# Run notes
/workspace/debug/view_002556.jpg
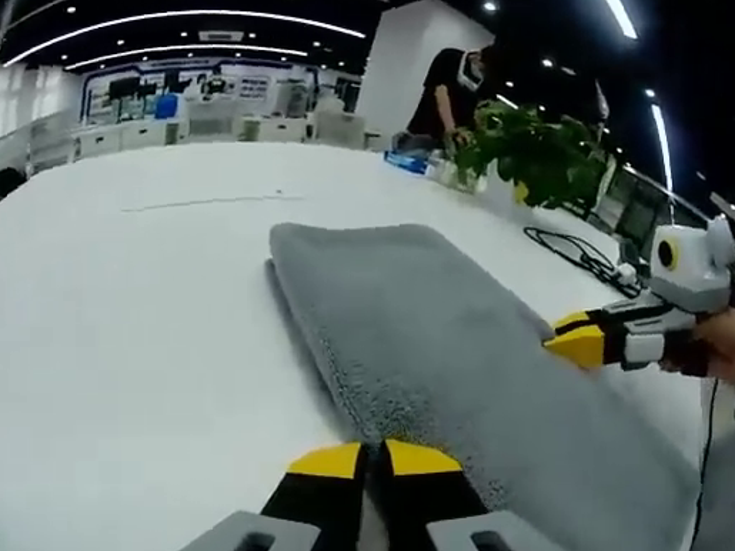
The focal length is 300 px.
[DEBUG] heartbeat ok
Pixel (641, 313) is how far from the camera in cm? 18.3
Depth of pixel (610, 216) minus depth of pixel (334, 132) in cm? 168.6
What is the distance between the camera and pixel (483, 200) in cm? 74.4
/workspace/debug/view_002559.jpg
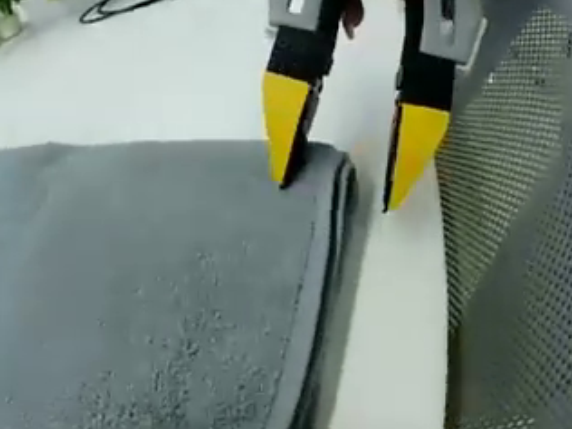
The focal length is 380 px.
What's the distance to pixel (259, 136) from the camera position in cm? 23.0
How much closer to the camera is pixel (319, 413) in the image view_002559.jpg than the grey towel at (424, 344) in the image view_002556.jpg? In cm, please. 3.6
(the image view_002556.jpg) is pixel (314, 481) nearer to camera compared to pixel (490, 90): Yes.
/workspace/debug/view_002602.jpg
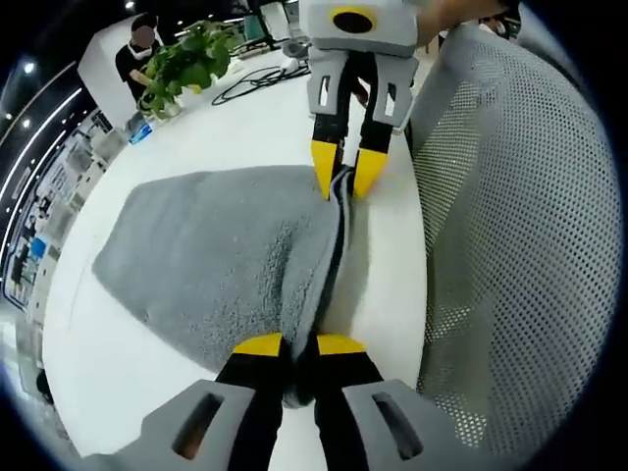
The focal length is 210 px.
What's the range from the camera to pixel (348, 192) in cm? 16.6
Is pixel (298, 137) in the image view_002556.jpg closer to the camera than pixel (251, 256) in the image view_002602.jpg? No.
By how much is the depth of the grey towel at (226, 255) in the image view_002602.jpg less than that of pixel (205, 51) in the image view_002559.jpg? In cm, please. 17.4
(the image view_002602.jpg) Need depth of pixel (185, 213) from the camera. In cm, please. 18.8
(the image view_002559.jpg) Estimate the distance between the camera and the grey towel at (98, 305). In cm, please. 14.3
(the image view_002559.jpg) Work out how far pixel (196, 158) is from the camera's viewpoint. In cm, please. 19.7
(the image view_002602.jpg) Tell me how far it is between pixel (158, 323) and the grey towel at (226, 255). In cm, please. 8.6
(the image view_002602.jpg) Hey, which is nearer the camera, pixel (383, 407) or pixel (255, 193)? pixel (383, 407)
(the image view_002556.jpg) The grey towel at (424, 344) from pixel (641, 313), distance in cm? 20.9
